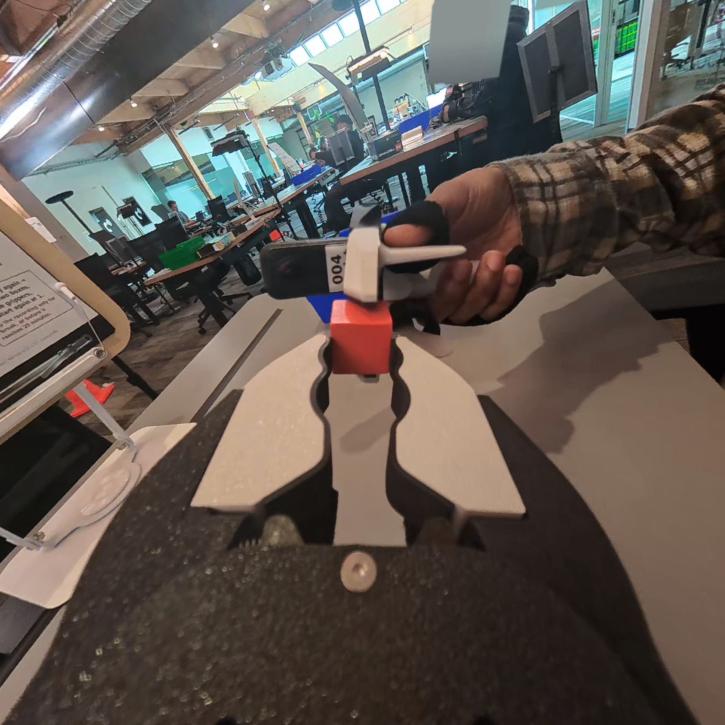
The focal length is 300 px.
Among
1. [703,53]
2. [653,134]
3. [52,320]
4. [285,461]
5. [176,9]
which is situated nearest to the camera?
[285,461]

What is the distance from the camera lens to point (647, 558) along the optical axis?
0.575ft

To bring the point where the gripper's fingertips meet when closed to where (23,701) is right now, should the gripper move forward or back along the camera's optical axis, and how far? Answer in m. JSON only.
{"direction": "back", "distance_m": 0.104}

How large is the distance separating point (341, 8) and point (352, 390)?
383.7cm

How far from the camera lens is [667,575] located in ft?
0.550

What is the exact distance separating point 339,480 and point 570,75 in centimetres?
181.7

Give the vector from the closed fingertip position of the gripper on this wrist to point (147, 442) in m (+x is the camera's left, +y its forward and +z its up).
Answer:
(0.329, 0.324, -0.133)

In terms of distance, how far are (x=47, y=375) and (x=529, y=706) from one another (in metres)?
0.439

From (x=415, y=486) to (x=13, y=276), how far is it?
485 millimetres

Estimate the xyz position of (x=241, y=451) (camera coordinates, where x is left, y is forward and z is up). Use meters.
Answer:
(0.029, 0.074, -0.021)

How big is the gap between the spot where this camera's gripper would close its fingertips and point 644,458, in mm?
226

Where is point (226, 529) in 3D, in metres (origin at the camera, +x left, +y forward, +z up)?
(0.026, 0.058, -0.032)

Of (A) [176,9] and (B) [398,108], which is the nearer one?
(A) [176,9]

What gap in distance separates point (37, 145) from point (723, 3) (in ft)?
25.607

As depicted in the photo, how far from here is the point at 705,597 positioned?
0.514 feet

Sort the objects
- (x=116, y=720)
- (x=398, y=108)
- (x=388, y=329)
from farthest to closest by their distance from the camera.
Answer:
(x=398, y=108) > (x=388, y=329) > (x=116, y=720)

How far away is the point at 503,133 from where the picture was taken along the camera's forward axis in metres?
1.520

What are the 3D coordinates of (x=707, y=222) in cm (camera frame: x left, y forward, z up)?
(-26.7, 23.6, 10.8)

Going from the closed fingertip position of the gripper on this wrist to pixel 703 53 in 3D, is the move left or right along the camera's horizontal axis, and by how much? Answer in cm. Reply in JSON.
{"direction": "right", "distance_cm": 300.7}

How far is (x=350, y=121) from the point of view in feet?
13.040

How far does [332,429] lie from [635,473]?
263mm

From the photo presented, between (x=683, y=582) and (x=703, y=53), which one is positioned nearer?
(x=683, y=582)

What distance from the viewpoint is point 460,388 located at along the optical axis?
3.78 inches

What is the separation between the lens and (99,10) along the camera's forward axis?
2878mm

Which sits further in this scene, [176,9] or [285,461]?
[176,9]

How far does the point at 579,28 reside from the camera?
3.746ft

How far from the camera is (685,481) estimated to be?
0.197 m
